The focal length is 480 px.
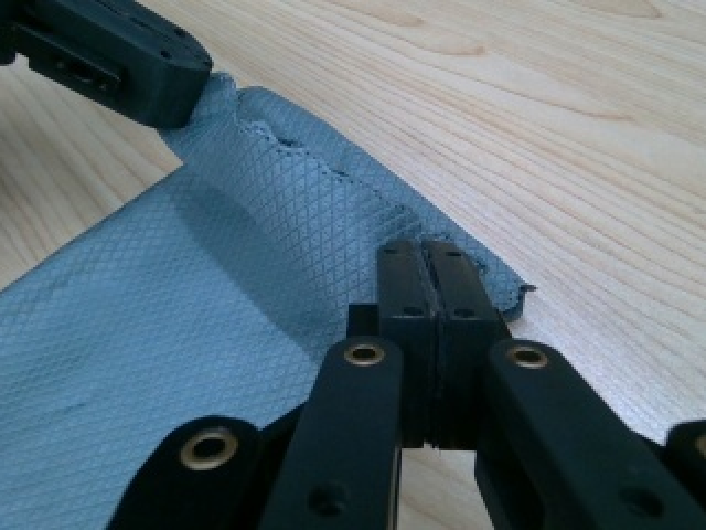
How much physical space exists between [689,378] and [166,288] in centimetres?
15.6

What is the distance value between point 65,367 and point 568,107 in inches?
7.54

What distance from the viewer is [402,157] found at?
172 millimetres

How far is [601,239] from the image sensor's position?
0.145m

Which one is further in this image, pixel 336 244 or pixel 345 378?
pixel 336 244

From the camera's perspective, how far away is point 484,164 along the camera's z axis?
166 mm

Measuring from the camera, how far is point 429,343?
7.7cm

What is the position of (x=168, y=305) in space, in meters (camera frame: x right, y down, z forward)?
(-0.058, 0.013, 0.155)

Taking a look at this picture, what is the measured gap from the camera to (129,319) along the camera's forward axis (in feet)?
0.508

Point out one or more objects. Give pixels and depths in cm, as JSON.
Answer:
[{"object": "folded cloth", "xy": [135, 332], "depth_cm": 15.2}]

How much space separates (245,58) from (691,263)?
0.618ft

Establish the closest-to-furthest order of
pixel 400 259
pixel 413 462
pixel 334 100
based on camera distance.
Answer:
pixel 400 259, pixel 413 462, pixel 334 100

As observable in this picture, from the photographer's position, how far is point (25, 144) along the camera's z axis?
20.3 cm

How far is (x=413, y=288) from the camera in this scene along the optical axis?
0.084m

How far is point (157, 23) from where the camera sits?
5.09 inches

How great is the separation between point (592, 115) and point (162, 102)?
0.144 metres

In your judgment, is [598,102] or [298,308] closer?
[298,308]

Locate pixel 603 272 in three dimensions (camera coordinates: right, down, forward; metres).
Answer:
(0.075, 0.002, 0.140)
